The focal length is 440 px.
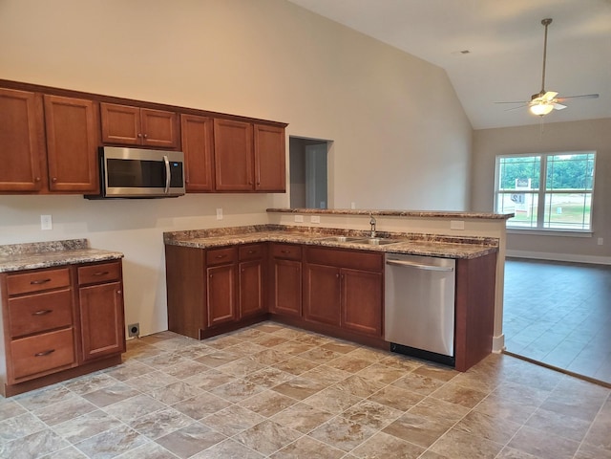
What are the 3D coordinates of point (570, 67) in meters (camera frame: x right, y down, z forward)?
(4.35, -2.66, 7.23)

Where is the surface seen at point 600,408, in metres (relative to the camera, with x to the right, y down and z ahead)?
(1.80, 1.10, 2.70)

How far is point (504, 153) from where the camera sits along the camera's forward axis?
9.29 metres

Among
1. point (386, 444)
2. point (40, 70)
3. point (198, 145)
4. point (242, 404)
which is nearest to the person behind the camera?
point (386, 444)

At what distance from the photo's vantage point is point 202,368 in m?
3.35

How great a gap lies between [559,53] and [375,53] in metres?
2.98

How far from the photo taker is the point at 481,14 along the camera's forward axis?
5.66 meters

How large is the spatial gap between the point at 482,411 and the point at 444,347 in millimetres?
695

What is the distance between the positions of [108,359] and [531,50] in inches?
290

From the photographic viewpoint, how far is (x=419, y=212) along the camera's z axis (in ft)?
13.0

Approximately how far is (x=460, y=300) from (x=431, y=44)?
501 centimetres

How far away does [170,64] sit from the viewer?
13.6 ft

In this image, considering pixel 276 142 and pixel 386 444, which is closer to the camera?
pixel 386 444

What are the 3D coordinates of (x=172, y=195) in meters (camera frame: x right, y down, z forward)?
(-1.17, -0.30, 3.86)

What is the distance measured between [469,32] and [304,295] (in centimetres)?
468

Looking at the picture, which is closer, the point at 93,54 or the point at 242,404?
the point at 242,404

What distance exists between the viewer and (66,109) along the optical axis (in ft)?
10.5

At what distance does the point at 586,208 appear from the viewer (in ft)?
27.4

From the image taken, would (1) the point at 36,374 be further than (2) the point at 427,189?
No

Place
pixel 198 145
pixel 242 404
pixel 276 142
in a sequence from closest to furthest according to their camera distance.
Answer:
1. pixel 242 404
2. pixel 198 145
3. pixel 276 142

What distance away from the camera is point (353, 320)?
386cm

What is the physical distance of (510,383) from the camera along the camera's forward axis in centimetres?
306

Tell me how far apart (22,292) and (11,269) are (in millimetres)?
174
